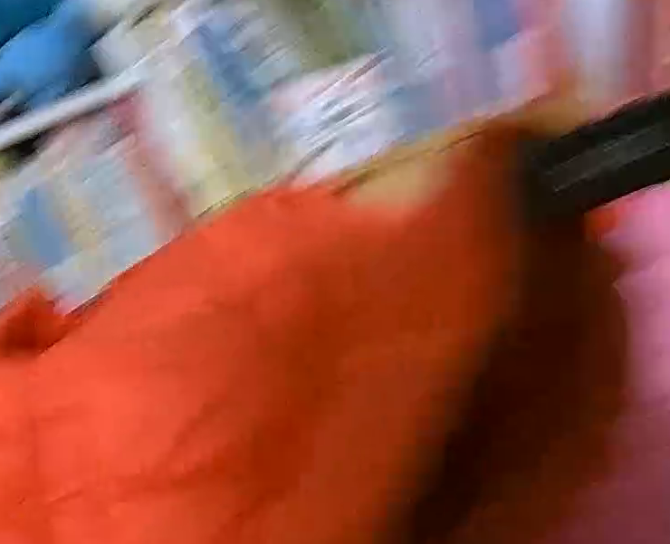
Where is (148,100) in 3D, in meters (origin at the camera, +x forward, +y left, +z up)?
(0.624, 0.173, 0.171)

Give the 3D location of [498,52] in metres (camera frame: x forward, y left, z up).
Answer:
(0.743, -0.193, 0.257)

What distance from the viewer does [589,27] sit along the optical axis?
71.4 cm

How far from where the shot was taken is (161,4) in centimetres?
61.6

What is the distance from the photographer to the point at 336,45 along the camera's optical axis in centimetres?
69.4

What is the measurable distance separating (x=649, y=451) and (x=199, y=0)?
56.5 centimetres

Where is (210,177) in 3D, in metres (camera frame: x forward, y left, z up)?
(0.662, 0.121, 0.095)

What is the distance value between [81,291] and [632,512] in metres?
0.514

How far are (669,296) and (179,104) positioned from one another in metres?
0.466

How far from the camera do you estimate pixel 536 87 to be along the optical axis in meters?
0.769

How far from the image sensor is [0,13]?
0.523 metres

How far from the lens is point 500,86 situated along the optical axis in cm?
75.3

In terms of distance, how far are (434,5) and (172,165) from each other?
0.331m

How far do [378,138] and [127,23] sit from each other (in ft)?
0.874

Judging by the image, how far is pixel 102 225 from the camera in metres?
0.597

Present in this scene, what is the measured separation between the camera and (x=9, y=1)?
1.708 ft

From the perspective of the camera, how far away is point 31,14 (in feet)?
1.778
